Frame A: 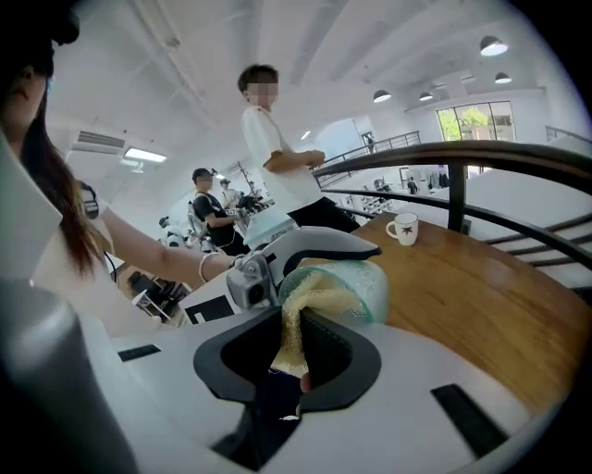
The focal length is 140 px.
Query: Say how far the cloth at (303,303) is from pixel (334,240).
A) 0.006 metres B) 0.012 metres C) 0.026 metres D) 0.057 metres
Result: D
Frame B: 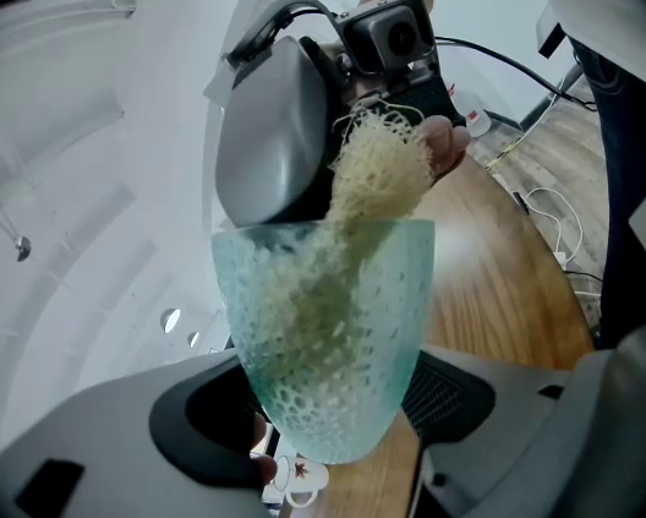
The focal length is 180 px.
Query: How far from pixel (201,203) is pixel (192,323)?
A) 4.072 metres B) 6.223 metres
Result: A
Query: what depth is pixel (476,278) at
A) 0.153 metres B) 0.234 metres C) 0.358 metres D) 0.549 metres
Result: B
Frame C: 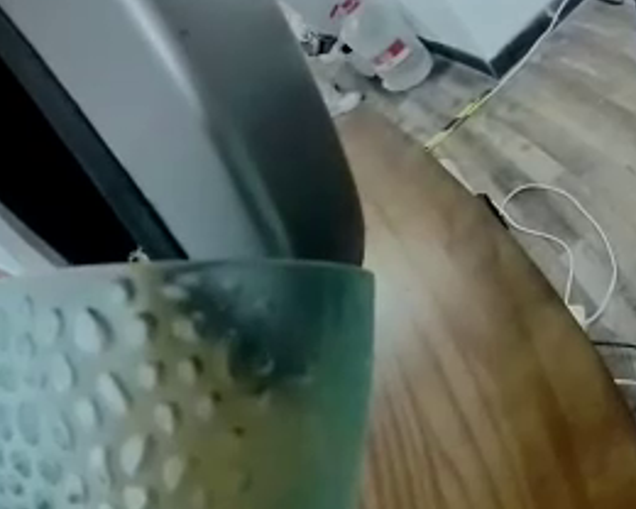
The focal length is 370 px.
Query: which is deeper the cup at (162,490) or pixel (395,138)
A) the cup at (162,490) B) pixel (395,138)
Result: B
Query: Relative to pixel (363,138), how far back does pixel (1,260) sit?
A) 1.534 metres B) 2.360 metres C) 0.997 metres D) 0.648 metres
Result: B
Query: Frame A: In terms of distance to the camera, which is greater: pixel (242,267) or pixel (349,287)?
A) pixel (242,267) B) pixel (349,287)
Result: A
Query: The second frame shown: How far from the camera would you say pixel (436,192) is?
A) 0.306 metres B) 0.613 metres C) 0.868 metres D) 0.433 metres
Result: D
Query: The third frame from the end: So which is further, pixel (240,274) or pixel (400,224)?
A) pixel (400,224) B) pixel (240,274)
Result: A
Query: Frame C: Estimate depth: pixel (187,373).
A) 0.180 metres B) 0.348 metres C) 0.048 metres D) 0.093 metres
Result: C
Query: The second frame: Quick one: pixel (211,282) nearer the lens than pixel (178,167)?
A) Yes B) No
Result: B
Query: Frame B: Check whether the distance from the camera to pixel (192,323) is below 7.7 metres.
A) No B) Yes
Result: B
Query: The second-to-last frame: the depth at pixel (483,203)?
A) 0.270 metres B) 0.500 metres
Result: A
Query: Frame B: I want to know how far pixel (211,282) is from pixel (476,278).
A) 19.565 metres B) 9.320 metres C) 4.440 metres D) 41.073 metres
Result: C
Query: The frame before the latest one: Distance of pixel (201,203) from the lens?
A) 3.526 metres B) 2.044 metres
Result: B
